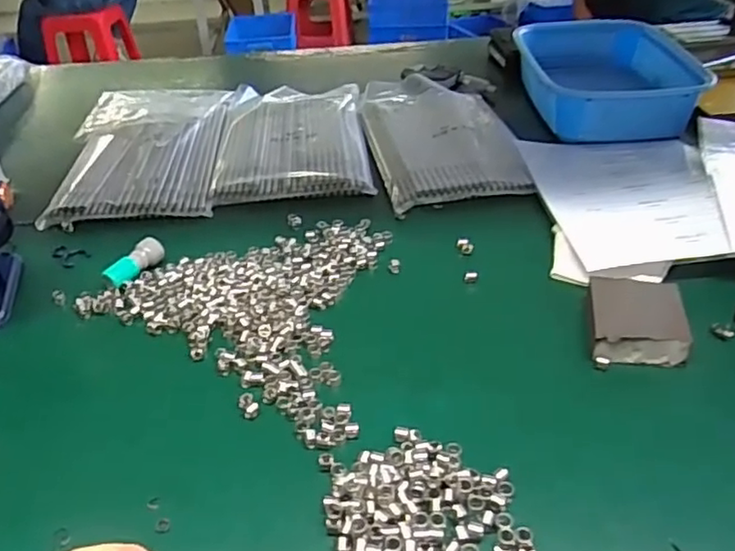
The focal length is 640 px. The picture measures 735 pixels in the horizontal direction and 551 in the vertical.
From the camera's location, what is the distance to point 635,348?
19.20 inches

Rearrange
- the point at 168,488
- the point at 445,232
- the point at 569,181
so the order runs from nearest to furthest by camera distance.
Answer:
the point at 168,488
the point at 445,232
the point at 569,181

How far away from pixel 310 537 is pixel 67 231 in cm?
47.1

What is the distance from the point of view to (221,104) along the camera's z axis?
3.046 feet

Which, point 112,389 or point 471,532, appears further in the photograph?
point 112,389

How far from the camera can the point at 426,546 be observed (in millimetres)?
365

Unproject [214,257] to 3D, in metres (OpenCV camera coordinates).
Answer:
(-0.149, -0.017, 0.623)

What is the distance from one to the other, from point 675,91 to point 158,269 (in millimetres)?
651

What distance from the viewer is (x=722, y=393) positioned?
0.48m

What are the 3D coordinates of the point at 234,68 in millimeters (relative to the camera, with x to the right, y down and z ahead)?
(-240, -372, 1150)

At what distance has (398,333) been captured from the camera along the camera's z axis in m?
0.55

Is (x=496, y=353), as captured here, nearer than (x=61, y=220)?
Yes

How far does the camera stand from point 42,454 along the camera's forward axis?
0.45 metres

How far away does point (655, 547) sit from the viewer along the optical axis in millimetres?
365

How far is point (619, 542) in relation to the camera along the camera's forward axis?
37.7 cm

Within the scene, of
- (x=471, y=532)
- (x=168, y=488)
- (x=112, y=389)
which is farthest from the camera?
(x=112, y=389)

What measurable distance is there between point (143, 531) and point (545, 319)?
344 mm

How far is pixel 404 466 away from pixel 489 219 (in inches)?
13.51

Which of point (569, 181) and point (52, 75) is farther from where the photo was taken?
point (52, 75)

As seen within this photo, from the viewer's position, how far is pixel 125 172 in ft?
2.48

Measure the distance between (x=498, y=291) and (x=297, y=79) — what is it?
71.4cm

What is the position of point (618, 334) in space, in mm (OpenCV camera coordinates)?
(187, 44, 476)

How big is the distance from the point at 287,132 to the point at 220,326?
14.88 inches
